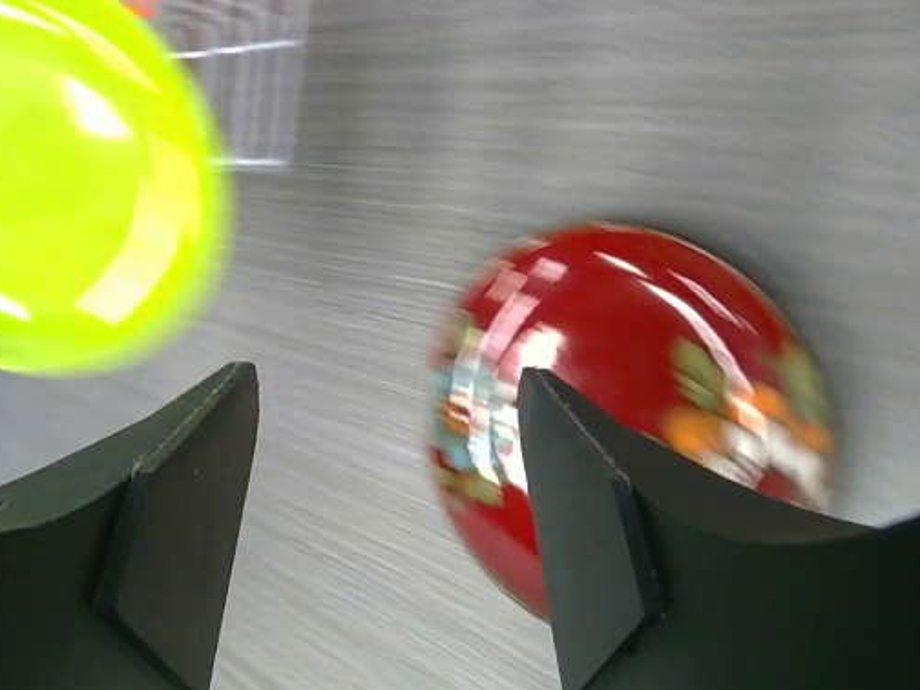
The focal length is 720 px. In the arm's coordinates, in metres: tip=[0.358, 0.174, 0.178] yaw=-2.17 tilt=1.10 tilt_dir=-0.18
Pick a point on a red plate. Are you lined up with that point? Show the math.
Red plate: at (643, 384)
Going straight down, the gripper lands at: (640, 365)
Offset right in the image: about 0.001 m
Offset up in the image: about -0.007 m
Image right, in the arm's axes = (cos(yaw), sin(yaw)) = (cos(-2.17), sin(-2.17)) = (-0.564, -0.826)
Image up, in the arm's axes = (-sin(yaw), cos(yaw)) = (0.826, -0.564)
Move = offset right * image right + offset up * image up = 0.001 * (-0.564, -0.826) + (-0.007) * (0.826, -0.564) = (-0.006, 0.003) m
Goal = tip + move = (0.358, 0.174) + (-0.006, 0.003) = (0.352, 0.177) m
Length of the move = sqrt((-0.006)^2 + 0.003^2) = 0.007 m
Lined up (within 0.02 m)? 0.007 < 0.02, so yes
